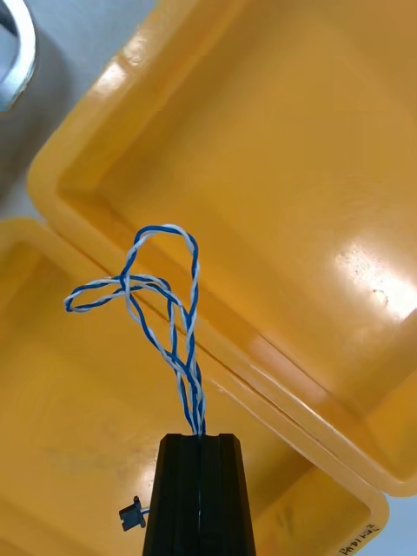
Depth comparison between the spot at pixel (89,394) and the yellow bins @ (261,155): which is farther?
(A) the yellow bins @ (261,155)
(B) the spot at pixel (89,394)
(B) the spot at pixel (89,394)

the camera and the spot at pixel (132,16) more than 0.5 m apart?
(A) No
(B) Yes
(A) No

